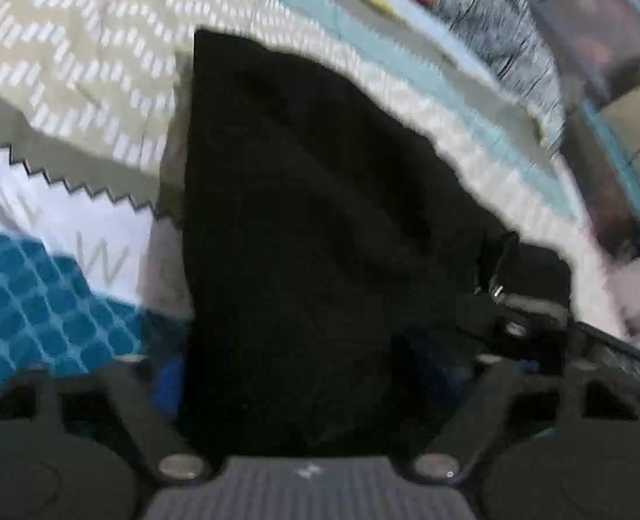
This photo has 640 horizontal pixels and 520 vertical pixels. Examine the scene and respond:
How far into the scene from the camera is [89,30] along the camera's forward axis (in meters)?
0.171

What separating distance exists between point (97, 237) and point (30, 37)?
4.08 inches

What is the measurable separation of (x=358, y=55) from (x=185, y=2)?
0.682 ft

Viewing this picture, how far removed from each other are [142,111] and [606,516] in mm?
215

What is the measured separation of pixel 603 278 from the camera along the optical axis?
0.691m

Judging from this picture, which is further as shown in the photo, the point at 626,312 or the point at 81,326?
the point at 626,312

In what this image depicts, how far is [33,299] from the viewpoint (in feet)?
0.382

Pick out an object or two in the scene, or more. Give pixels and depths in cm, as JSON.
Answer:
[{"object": "patterned bedspread", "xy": [37, 11], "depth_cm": 14.8}]

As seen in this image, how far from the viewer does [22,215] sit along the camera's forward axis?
0.399ft

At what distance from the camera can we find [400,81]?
0.433 m

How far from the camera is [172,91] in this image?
0.661ft

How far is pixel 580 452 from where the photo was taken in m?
0.057

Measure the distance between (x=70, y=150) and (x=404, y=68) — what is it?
40.7cm

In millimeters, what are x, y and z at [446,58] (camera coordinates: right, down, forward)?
(197, -308, 593)

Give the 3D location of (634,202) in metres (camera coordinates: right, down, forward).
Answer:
(0.728, -0.119, 0.795)

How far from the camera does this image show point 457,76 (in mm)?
594

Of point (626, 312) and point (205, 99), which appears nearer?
point (205, 99)

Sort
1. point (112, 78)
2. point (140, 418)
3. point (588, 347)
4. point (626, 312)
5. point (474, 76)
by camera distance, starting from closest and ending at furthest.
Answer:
point (140, 418)
point (588, 347)
point (112, 78)
point (474, 76)
point (626, 312)
